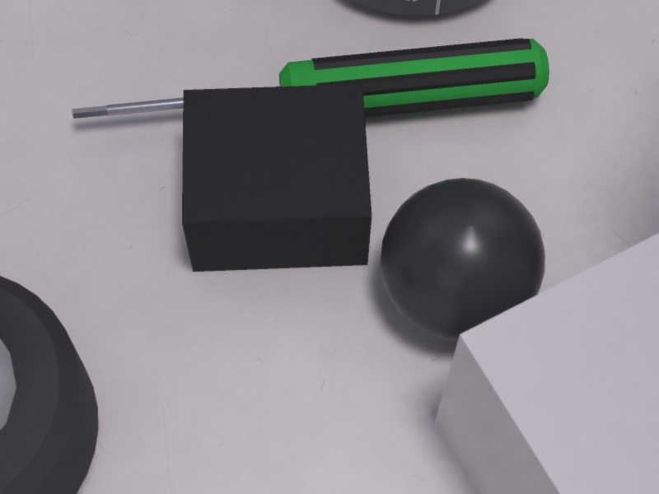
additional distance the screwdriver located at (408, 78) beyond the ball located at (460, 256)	50 mm
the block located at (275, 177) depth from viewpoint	306 mm
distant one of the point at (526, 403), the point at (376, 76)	the point at (376, 76)
